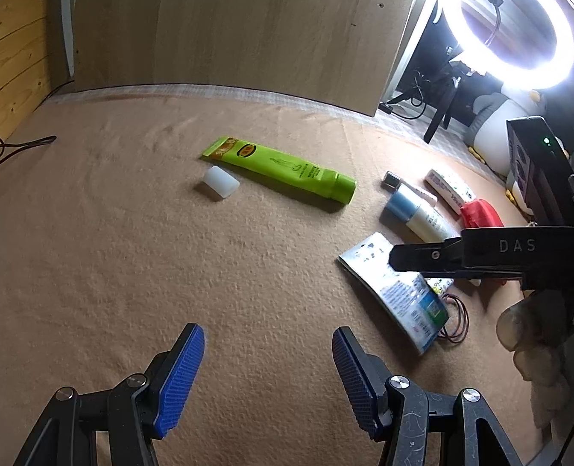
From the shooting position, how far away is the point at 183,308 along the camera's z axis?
166 millimetres

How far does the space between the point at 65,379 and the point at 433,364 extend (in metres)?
0.291

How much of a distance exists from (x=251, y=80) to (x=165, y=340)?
38.7 centimetres

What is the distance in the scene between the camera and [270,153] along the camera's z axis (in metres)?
0.262

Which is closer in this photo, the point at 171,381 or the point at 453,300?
the point at 171,381

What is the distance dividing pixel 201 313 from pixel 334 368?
101 millimetres

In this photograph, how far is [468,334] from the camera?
20.8 cm

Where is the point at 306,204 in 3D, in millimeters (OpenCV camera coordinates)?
(18, -27, 248)

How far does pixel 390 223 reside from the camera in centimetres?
26.2

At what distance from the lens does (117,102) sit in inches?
11.79

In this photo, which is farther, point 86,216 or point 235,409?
point 86,216

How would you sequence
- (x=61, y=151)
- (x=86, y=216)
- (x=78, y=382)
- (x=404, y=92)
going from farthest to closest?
1. (x=404, y=92)
2. (x=61, y=151)
3. (x=86, y=216)
4. (x=78, y=382)

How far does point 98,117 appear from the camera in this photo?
27.2cm

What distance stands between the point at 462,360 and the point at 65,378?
1.094ft

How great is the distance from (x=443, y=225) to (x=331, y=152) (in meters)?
0.157

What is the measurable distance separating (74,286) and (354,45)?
0.469m

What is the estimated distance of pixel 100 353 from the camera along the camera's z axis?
13.0 cm

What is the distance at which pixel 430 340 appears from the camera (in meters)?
0.185

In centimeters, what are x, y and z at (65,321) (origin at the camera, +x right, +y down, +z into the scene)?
(-16.1, 6.0, 13.3)

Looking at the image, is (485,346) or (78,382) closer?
(78,382)

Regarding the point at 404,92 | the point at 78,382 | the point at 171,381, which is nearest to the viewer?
the point at 171,381

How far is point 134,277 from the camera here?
0.553 feet

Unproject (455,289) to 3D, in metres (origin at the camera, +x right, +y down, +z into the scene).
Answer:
(0.182, 0.055, 0.236)
